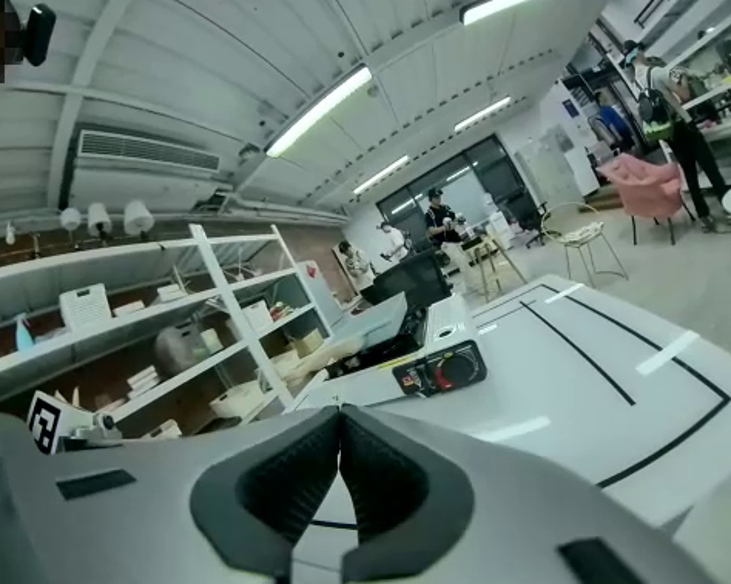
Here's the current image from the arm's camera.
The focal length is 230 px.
From the surface at (184, 258) to the surface at (531, 133) it is 5.97 meters.
From the surface at (477, 208) to the surface at (353, 253) it is 2.94 meters.
From the surface at (509, 148) to the surface at (404, 142) it is 2.27 meters.
From the camera's viewpoint, the farther of the surface at (477, 208) and the surface at (184, 258) is the surface at (477, 208).
From the lens, the surface at (353, 253) is about 3.50 meters away.
The distance from the camera to the surface at (404, 142) is 3.59 meters.
